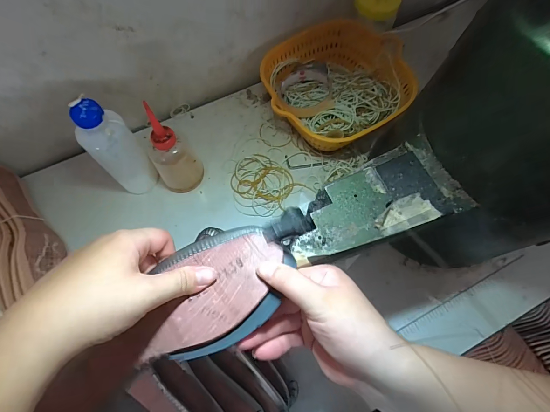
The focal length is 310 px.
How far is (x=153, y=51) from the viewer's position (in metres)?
0.424

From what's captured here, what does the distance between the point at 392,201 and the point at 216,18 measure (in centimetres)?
34.3

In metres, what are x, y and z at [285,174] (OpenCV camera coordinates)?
(0.017, -0.050, 0.500)

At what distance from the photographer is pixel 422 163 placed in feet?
1.013

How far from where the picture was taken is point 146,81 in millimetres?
464

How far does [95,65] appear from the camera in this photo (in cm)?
40.6

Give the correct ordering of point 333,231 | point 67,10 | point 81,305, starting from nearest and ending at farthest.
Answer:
point 81,305
point 333,231
point 67,10

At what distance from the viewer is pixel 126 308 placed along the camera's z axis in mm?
205

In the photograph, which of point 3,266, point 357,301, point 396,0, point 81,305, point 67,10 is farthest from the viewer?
point 396,0

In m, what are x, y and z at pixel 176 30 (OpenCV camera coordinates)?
(-0.128, -0.229, 0.411)

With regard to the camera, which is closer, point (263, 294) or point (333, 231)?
point (263, 294)

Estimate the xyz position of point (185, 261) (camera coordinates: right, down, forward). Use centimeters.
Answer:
(-7.7, 4.8, 27.1)

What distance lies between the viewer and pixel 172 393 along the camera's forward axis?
0.347 m

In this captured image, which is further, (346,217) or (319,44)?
(319,44)

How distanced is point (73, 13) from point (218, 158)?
0.249 metres

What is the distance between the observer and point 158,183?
19.42 inches

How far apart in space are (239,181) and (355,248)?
0.852ft

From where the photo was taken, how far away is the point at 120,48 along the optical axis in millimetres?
402

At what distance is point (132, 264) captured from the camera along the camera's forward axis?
8.84 inches

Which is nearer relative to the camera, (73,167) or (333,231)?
(333,231)

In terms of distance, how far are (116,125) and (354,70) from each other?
1.290 feet

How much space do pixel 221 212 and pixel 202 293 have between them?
235 millimetres

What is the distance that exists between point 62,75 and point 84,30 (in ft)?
0.231
